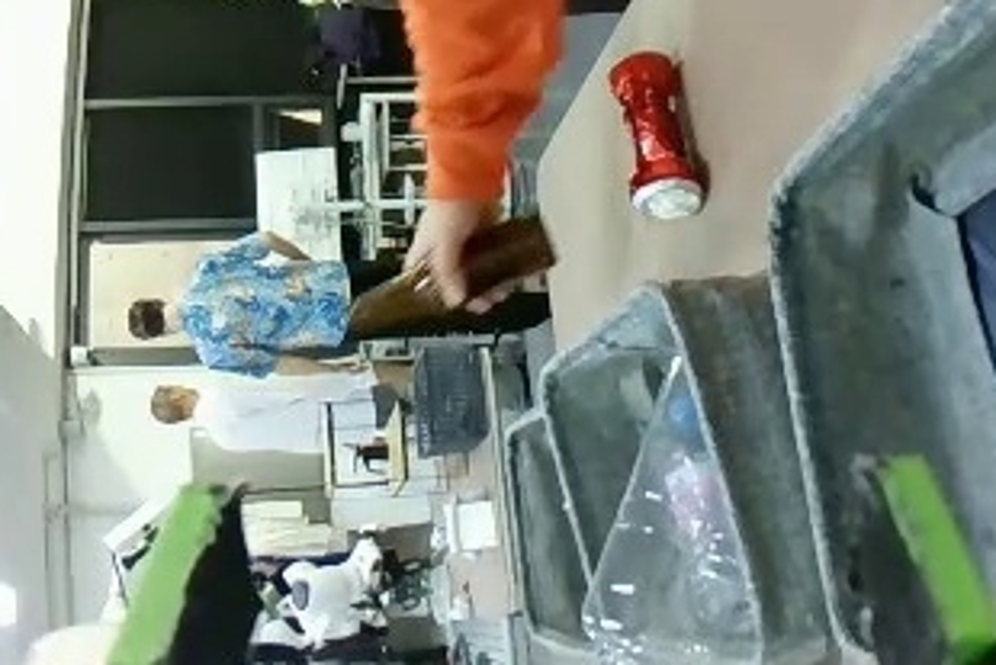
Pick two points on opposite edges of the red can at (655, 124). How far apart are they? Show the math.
Actual size ≈ 12.8 cm
Opposite edges: (643, 52), (672, 217)
Apparent size = sqrt((672 - 643)^2 + (217 - 52)^2) = 168 px
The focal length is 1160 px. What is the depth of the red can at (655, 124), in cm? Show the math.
Depth = focal length * actual size / apparent size = 1160 * 12.8 / 168 = 88.4 cm
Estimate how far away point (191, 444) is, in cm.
518.7
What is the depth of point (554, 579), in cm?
112.8
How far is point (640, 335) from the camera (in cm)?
69.8
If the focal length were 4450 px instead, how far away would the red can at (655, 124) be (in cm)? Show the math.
Depth = focal length * actual size / apparent size = 4450 * 12.8 / 168 = 339.0 cm
